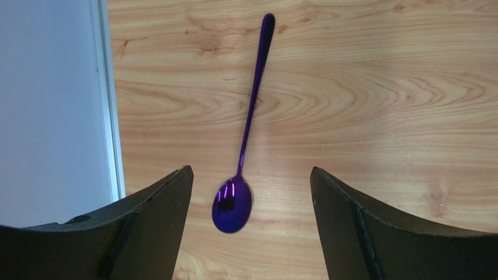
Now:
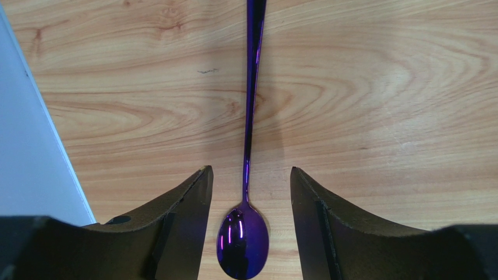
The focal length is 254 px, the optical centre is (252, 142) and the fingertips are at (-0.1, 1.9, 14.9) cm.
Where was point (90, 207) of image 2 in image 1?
[123, 167]
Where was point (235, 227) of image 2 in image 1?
[228, 193]
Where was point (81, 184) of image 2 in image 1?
[121, 149]
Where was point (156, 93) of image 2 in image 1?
[192, 89]
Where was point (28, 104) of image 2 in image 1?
[95, 89]
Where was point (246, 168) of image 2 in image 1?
[243, 150]
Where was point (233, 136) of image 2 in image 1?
[237, 124]
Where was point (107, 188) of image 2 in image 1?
[140, 154]
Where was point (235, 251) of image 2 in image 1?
[224, 214]
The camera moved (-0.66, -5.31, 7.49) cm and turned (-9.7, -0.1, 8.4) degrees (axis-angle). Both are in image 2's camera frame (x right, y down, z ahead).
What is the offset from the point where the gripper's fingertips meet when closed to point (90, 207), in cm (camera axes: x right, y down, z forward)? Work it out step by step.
Match in image 1: (123, 167)
Lens distortion: small
With the camera's turn undone = (123, 167) rotated by (9.7, 0.1, -8.4) degrees = (126, 142)
Parallax in y = 142 − 207 = -65 px
Pixels from centre = 142 − 142 = 0 px
Depth = (focal length × move down − pixels from centre × move ahead) ÷ parallax = (254 × (-5.31) − 0 × 7.49) ÷ (-65) = (-1348.74 − 0) ÷ (-65) = -1348.74 ÷ (-65) = 20.7 cm
Right of the camera ≈ -13.3 cm
Down from the camera ≈ 5.4 cm
From the fingertips = (right, down, depth) − fingertips = (-13.3, 5.4, 20.7) − (-0.1, 1.9, 14.9) = (-13.2, 3.5, 5.8) cm
Is that point where the fingertips would close? no
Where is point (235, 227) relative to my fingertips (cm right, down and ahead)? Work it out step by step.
Match in image 1: (228, 193)
Lens distortion: small
With the camera's turn undone = (228, 193) rotated by (9.7, 0.1, -8.4) degrees = (233, 152)
Parallax in y = 152 − 227 = -75 px
Pixels from centre = 152 − 142 = 10 px
Depth = (focal length × move down − pixels from centre × move ahead) ÷ parallax = (254 × (-5.31) − 10 × 7.49) ÷ (-75) = (-1348.74 − 74.9) ÷ (-75) = -1423.64 ÷ (-75) = 19.0 cm
Right of the camera = (x − centre x) × depth ÷ focal length = (235 − 252) × 19.0 ÷ 254 = -1.3 cm
Down from the camera = (y − centre y) × depth ÷ focal length = (227 − 142) × 19.0 ÷ 254 = 6.4 cm
From the fingertips = (right, down, depth) − fingertips = (-1.3, 6.4, 19.0) − (-0.1, 1.9, 14.9) = (-1.2, 4.5, 4.1) cm
Is that point where the fingertips would close? no
